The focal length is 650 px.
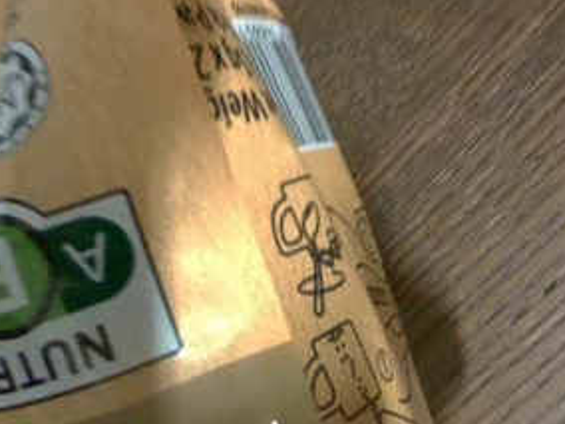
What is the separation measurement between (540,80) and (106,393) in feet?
0.323

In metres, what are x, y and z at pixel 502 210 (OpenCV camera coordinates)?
(0.043, 0.000, 0.126)

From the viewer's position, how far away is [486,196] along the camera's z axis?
0.416ft

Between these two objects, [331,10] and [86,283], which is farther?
[331,10]

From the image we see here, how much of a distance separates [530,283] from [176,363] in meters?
0.080

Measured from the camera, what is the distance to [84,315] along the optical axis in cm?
7.2

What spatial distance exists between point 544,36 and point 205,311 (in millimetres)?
91

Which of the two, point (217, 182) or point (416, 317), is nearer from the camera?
point (217, 182)

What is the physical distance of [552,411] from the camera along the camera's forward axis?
0.407 feet

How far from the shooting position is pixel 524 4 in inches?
4.94

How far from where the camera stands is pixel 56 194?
0.072 m

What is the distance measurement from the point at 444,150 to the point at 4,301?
0.287ft

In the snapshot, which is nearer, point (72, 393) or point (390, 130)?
point (72, 393)

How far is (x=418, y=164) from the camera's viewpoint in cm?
13.0

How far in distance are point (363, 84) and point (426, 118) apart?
15 millimetres

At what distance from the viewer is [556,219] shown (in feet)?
0.407

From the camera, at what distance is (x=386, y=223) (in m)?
0.131

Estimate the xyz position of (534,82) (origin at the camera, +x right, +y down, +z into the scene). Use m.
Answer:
(0.048, -0.025, 0.125)

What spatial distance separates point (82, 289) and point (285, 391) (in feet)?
0.084

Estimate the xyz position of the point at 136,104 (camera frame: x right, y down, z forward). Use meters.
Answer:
(-0.016, -0.012, 0.072)

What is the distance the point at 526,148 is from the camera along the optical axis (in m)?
0.125
